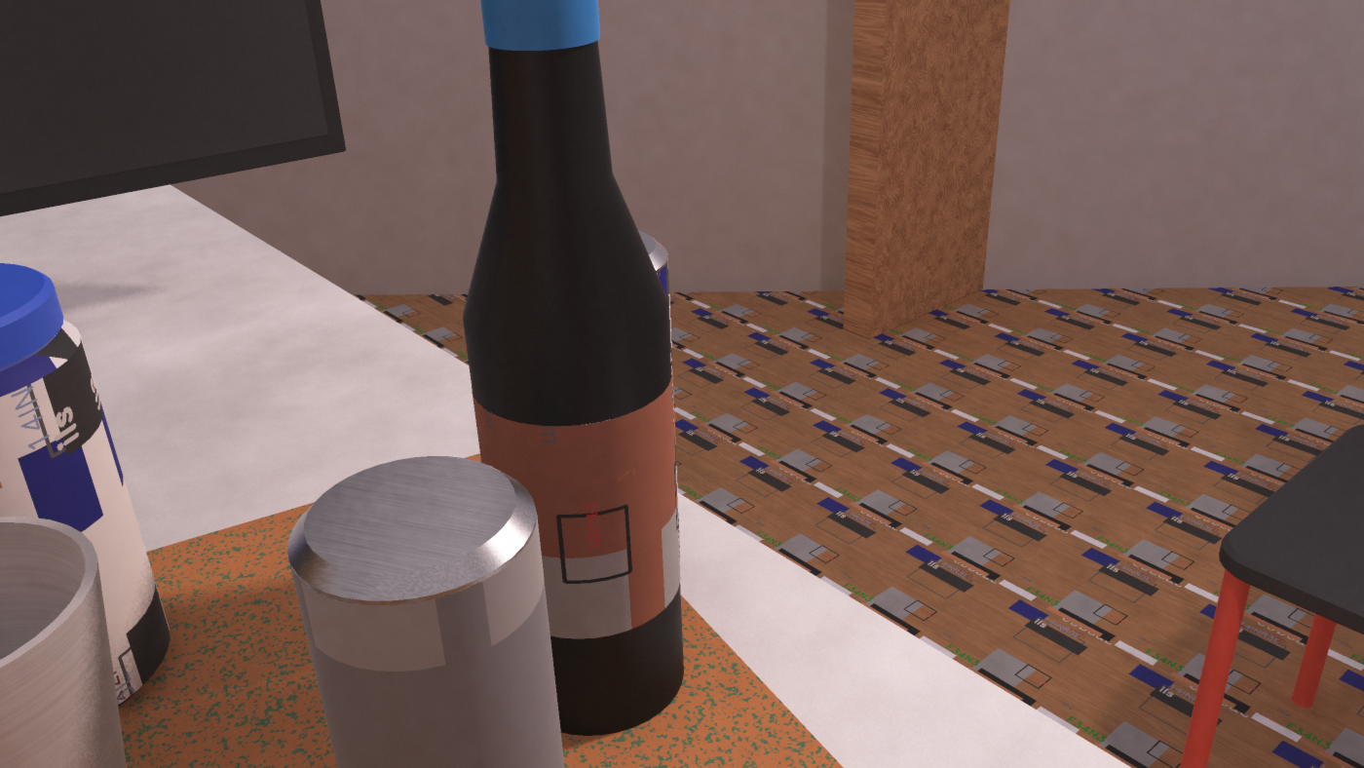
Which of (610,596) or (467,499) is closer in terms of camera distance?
(467,499)

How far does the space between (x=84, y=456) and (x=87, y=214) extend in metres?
0.61

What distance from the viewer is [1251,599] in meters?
1.87

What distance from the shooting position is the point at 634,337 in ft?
1.02

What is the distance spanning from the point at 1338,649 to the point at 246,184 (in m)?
2.73

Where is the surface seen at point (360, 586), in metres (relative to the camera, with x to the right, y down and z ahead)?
(-0.064, 0.040, 0.224)

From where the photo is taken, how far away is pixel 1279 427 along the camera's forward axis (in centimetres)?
236.9

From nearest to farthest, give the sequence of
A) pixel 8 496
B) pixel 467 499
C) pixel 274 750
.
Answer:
pixel 467 499 < pixel 8 496 < pixel 274 750

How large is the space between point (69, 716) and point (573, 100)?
20.5 cm

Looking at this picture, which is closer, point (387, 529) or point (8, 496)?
point (387, 529)

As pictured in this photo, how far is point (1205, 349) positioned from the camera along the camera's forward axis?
8.884 ft

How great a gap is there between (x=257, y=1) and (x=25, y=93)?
0.410 feet

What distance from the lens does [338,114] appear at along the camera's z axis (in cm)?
65.9

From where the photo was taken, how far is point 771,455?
233.6cm

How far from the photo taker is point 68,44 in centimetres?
56.8

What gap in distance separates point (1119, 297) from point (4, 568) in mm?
3009

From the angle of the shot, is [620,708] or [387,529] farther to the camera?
[620,708]

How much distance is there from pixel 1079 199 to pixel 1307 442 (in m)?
0.91

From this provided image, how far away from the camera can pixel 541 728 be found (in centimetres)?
25.9

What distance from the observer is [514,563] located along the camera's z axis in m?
0.24

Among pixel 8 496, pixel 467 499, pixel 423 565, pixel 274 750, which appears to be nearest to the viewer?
pixel 423 565

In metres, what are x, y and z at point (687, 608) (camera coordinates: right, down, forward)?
(0.002, 0.084, 0.423)

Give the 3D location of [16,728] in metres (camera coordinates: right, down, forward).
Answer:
(-0.163, 0.084, 0.277)
